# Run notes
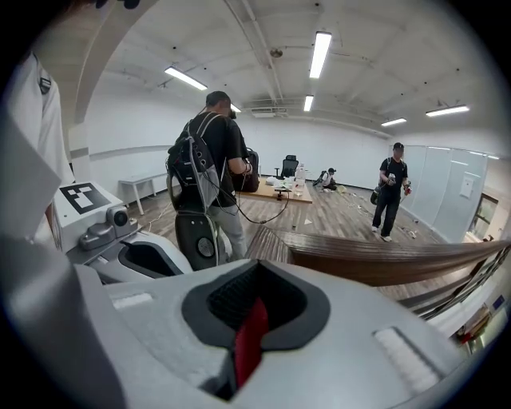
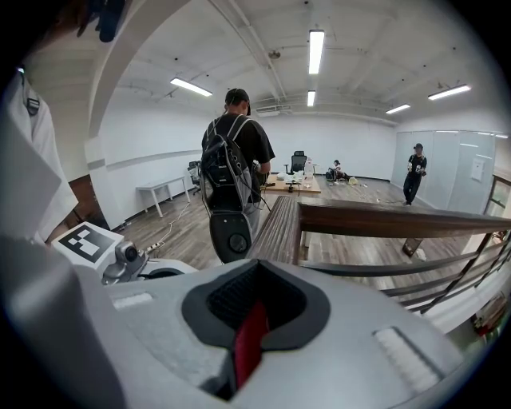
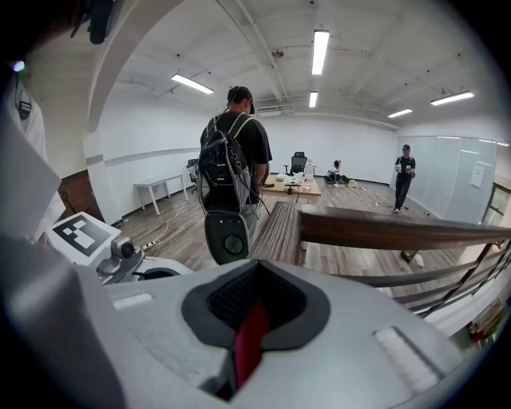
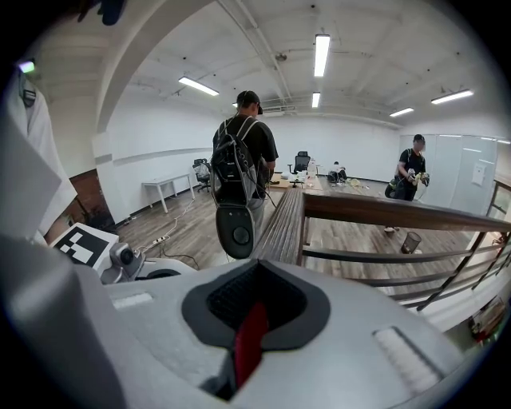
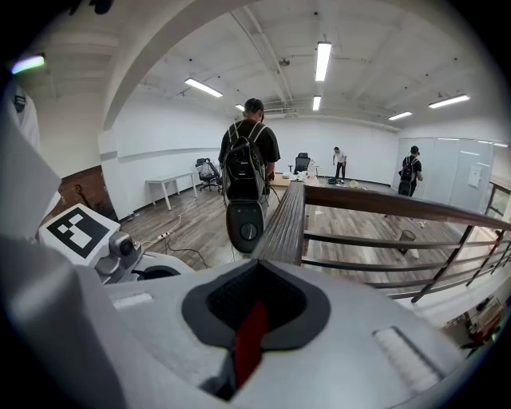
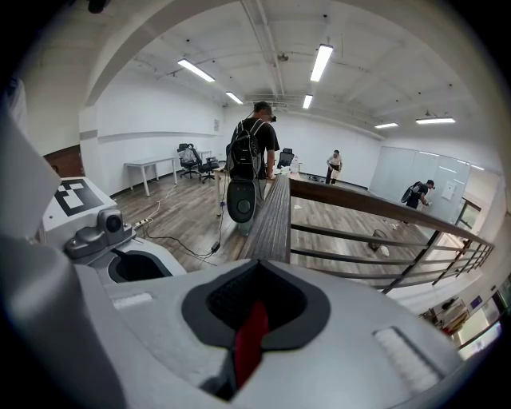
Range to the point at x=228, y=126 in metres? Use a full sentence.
The distance between the lens and the point at x=228, y=126 is 5.10 m.
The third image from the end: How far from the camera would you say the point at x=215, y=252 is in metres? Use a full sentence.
From the lens, the point at x=215, y=252 is about 1.36 m away.
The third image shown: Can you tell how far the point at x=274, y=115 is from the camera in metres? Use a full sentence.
The z-distance from the camera to the point at x=274, y=115 is 4.48 m.
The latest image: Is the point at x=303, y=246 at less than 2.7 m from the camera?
yep
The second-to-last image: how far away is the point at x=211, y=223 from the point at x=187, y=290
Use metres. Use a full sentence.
The segment joining the point at x=187, y=290 and the point at x=211, y=223 has a length of 2.09 m.
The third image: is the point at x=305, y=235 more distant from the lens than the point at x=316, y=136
nope
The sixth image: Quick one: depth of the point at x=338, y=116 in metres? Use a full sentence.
The distance from the camera to the point at x=338, y=116 is 3.86 m.
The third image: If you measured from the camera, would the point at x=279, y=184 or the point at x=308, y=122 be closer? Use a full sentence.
Between the point at x=279, y=184 and the point at x=308, y=122, the one closer to the camera is the point at x=279, y=184.
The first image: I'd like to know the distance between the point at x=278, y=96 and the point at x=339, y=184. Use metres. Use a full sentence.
A straight line from the point at x=278, y=96 to the point at x=339, y=184 would be 4.16 m long.
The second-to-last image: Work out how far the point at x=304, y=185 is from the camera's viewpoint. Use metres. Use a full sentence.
Measured from the camera, the point at x=304, y=185 is 0.43 m away.
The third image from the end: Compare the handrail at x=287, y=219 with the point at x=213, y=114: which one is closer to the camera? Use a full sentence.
Measured from the camera, the closer of the handrail at x=287, y=219 and the point at x=213, y=114 is the handrail at x=287, y=219.
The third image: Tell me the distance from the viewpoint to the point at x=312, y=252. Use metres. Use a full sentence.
The distance from the camera to the point at x=312, y=252 is 1.30 m.
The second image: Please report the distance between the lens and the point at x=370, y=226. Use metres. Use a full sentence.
The point at x=370, y=226 is at a depth of 0.22 m.
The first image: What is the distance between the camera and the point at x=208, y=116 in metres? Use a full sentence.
Measured from the camera, the point at x=208, y=116 is 0.61 m away.
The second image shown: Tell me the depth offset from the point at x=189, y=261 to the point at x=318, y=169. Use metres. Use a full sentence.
From the camera, the point at x=318, y=169 is more distant than the point at x=189, y=261 by 3.41 m.
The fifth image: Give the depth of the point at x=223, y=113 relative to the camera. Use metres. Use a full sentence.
Looking through the camera, the point at x=223, y=113 is about 4.45 m away.
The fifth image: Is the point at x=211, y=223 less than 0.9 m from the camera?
nope
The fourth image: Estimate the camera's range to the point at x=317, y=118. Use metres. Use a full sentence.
The camera sees the point at x=317, y=118 at a depth of 4.09 m.
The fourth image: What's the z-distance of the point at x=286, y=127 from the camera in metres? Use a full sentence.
The depth of the point at x=286, y=127 is 4.64 m.
